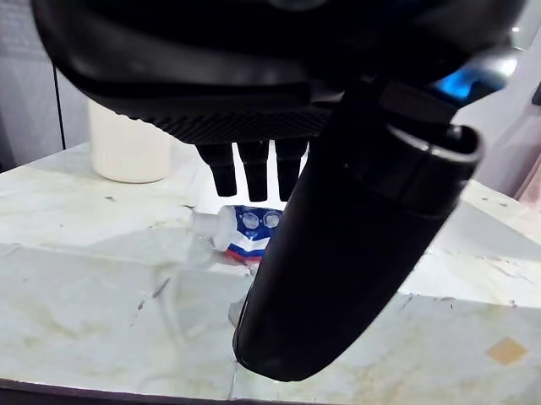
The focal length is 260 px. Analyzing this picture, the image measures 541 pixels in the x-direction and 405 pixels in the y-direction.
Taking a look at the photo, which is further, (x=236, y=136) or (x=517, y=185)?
(x=517, y=185)

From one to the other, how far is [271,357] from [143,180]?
28.3 centimetres

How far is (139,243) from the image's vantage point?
190 mm

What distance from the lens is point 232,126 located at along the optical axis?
7.1cm

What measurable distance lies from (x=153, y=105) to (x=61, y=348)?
0.241 meters

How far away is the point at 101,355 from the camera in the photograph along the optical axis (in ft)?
0.656

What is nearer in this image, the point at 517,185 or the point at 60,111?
the point at 60,111

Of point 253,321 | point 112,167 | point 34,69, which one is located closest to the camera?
point 253,321

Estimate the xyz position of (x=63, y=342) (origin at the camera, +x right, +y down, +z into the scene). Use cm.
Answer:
(-17.1, 10.1, 20.0)

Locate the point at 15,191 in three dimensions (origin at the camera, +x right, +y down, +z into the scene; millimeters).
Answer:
(-229, -18, 218)

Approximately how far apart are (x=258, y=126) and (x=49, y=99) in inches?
30.19

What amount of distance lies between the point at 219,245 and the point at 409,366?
0.693ft

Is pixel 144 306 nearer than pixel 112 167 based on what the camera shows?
Yes

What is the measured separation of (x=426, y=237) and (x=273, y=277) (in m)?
0.034

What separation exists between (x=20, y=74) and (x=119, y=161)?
543 millimetres

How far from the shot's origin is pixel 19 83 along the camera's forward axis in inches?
22.09

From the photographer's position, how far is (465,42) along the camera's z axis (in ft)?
0.128

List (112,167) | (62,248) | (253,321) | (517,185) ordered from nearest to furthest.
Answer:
1. (253,321)
2. (62,248)
3. (112,167)
4. (517,185)

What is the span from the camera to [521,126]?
0.702m

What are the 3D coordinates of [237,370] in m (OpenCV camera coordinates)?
(-0.038, 0.136, 0.222)

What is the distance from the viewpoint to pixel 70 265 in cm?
18.1

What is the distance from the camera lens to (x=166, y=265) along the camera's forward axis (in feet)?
0.590

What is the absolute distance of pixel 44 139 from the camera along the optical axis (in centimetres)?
62.3
